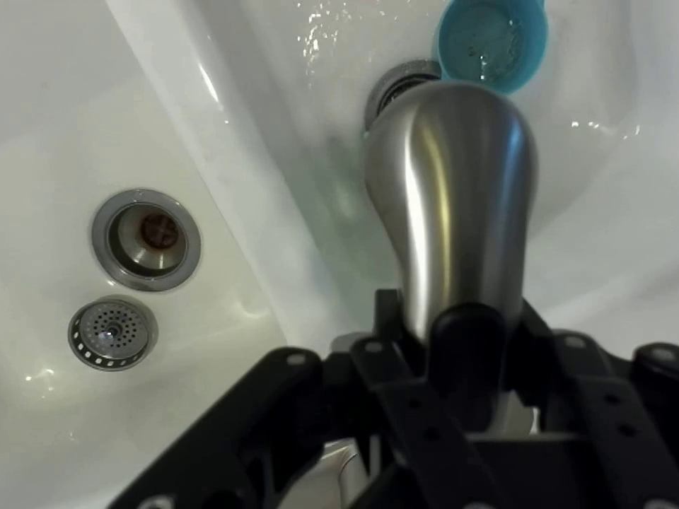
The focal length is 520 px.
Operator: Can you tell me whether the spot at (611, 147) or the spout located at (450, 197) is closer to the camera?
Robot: spout located at (450, 197)
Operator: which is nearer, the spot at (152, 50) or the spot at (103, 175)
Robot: spot at (152, 50)
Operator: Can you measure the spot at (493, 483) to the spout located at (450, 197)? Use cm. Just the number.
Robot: 7.9
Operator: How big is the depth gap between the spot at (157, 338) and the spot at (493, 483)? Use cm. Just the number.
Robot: 51.3
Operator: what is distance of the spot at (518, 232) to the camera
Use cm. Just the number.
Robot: 14.0
